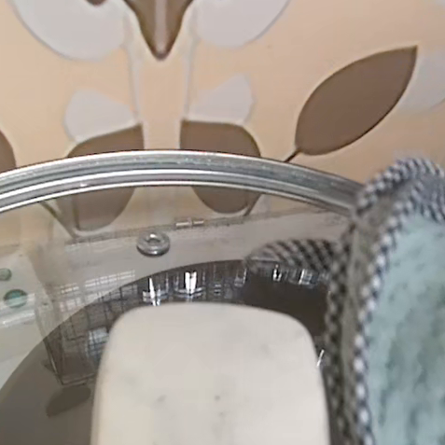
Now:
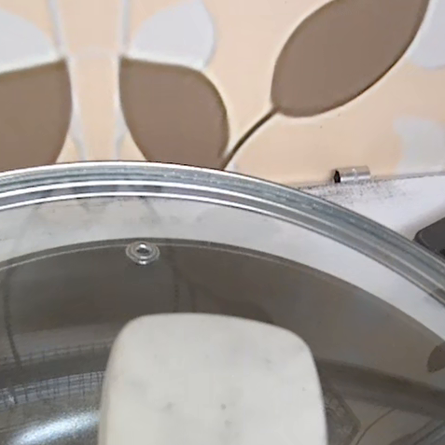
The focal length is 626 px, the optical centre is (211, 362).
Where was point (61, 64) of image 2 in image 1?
[137, 128]
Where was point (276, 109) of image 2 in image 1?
[299, 150]
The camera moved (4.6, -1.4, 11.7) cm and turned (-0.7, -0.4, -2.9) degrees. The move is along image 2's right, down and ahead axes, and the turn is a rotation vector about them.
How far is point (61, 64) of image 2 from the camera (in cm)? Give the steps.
Match in image 1: (137, 128)
Lens distortion: small, but non-square pixels can throw off triangulation
Depth ~ 38.4 cm
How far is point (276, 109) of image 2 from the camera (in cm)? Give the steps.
Match in image 1: (299, 150)
Lens distortion: small, but non-square pixels can throw off triangulation
Depth ~ 43.7 cm
